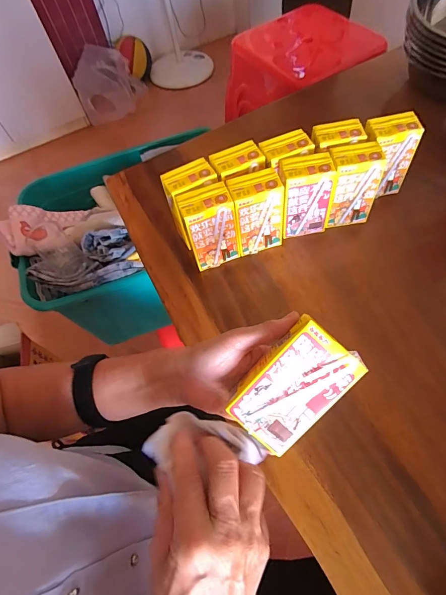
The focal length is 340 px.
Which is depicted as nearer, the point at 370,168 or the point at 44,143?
the point at 370,168

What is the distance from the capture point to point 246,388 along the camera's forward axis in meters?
0.276

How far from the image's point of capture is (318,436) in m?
0.357

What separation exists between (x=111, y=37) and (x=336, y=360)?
257.0 centimetres

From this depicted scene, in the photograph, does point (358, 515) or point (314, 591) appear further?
point (314, 591)

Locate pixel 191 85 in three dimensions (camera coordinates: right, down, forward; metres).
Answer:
(-0.178, -1.269, 2.165)

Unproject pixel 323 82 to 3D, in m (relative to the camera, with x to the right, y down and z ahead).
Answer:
(0.206, -0.432, 0.709)

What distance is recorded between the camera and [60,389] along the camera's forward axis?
0.338 metres

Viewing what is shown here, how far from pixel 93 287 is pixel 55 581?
55.9 cm

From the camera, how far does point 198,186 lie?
17.05 inches

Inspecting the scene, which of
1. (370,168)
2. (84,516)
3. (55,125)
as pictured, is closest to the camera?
(84,516)

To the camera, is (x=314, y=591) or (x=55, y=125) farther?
(x=55, y=125)

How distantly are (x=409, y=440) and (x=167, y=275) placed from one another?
14.34 inches

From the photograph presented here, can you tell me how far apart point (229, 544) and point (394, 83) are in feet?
2.780

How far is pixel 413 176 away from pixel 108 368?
0.528 m

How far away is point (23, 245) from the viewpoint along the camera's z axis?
755mm

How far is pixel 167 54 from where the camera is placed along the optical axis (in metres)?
2.236

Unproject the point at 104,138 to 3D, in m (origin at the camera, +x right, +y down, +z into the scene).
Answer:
(-0.679, -0.913, 2.097)

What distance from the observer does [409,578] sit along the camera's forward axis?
0.927 ft

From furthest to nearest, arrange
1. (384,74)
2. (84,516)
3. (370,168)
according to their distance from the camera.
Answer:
(384,74) → (370,168) → (84,516)

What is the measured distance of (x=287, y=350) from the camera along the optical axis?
269 millimetres

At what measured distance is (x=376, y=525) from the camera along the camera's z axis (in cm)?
30.7

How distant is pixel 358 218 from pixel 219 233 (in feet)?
0.689
